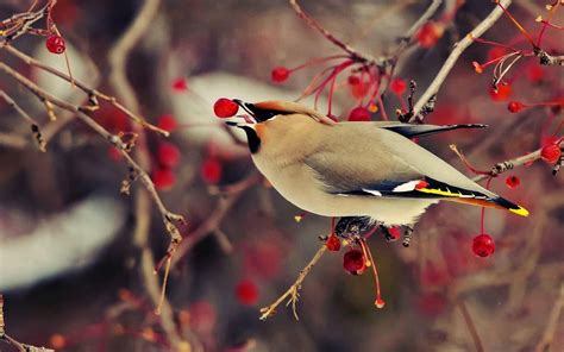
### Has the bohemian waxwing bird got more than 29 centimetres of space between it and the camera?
yes

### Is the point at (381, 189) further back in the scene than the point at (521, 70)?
no

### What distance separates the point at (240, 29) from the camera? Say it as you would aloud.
eighty-six centimetres

